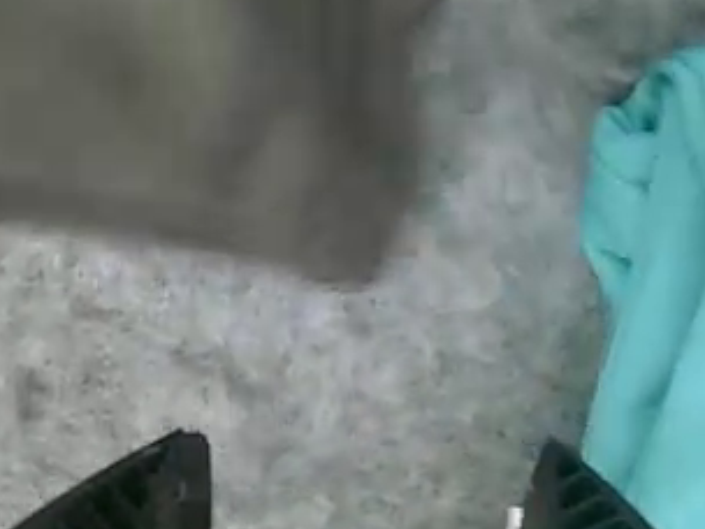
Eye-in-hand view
> Could you tell me how far apart the surface at (228, 184) and the surface at (444, 372) really are? A rough figure will do.
7 centimetres.
> How far are the surface at (434, 45) and the surface at (569, 147) from each other? A rough figure will do.
3 centimetres.
> I need to know if the surface at (620, 105) is closer than 10 centimetres to the camera.
No.
> how far is the surface at (409, 35) from the surface at (33, 1) in real life
A rough figure will do.
7 centimetres.
> Which is farther from the spot the photo was taken from, the surface at (33, 1) or the surface at (569, 147)?
The surface at (569, 147).
> What's the distance to the surface at (228, 184) from the camera position? A rough figure will do.
16 centimetres.
> How far does the camera sit from the surface at (444, 372)? A rough figure will do.
21 centimetres.
> Estimate the camera's range to the surface at (434, 45). A rough figure will do.
19 centimetres.
